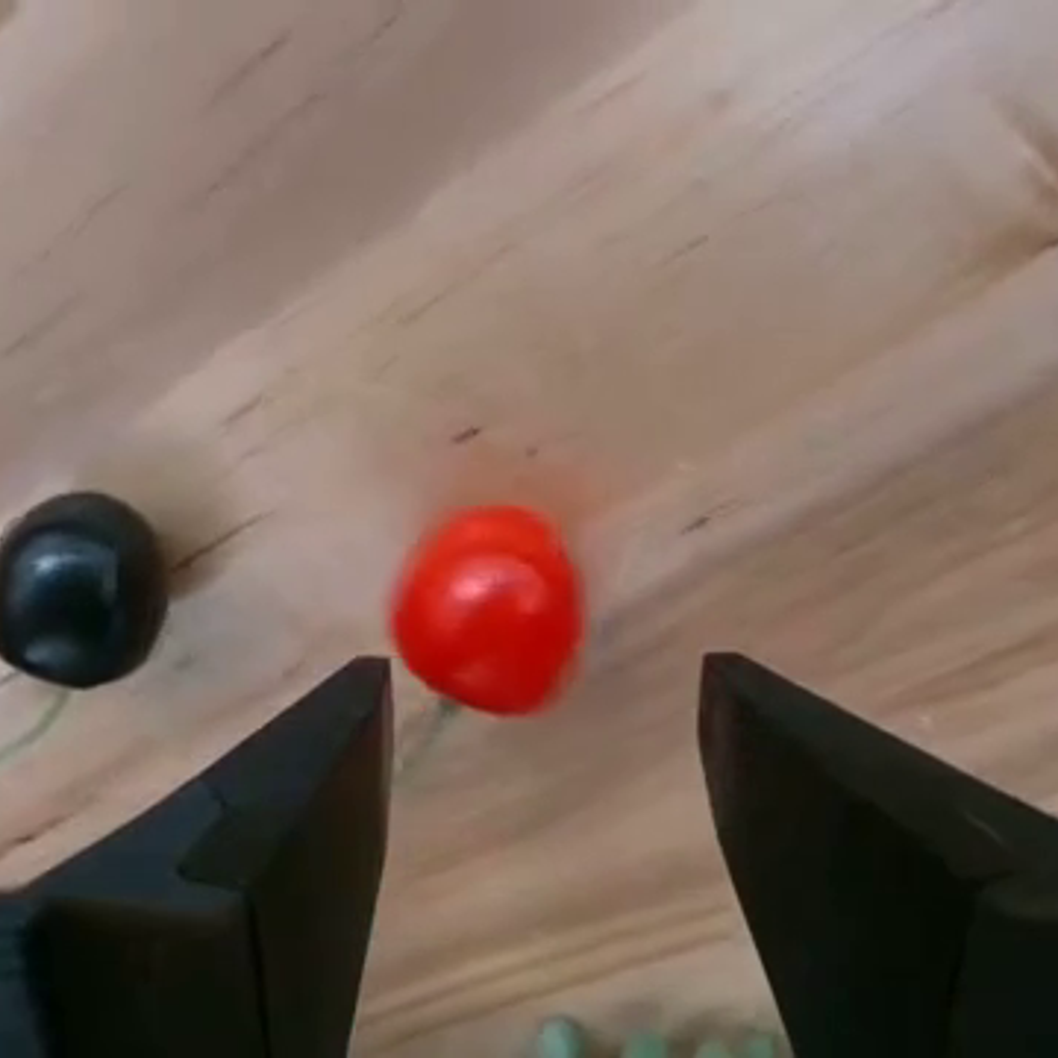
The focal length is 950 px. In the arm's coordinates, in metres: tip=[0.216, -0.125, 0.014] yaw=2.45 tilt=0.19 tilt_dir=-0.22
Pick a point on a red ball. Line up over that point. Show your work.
Red ball: at (489, 612)
Spot straight below the gripper: (566, 642)
Error right in the picture ≈ -0.009 m
Error up in the picture ≈ 0.005 m
Picture right, in the arm's axes = (cos(yaw), sin(yaw)) = (cos(2.45), sin(2.45)) = (-0.770, 0.638)
Picture up, in the arm's axes = (-sin(yaw), cos(yaw)) = (-0.638, -0.770)
Move = error right * picture right + error up * picture up = -0.009 * (-0.770, 0.638) + 0.005 * (-0.638, -0.770) = (0.004, -0.010) m
Goal = tip + move = (0.216, -0.125) + (0.004, -0.010) = (0.220, -0.135) m
Length of the move = sqrt(0.004^2 + (-0.010)^2) = 0.011 m
Lined up before moving (within 0.02 m)? 0.011 < 0.02, so yes
